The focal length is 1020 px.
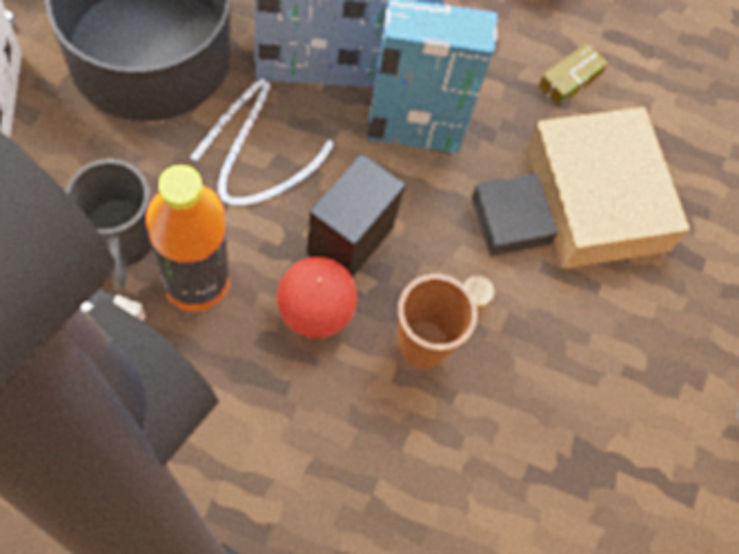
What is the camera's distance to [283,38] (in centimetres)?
95.9

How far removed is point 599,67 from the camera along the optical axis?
1.04 meters

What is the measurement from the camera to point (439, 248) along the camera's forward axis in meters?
0.98

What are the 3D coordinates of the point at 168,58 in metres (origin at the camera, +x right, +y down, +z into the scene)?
(-0.204, -0.221, 1.023)

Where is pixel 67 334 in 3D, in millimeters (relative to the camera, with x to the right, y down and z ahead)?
(-93, 17, 317)

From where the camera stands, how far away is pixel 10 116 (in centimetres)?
97.8

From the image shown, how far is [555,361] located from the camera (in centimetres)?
94.5

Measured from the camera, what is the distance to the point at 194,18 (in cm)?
104.4

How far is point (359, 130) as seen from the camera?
1017 millimetres

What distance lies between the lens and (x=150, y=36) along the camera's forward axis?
1.03 metres
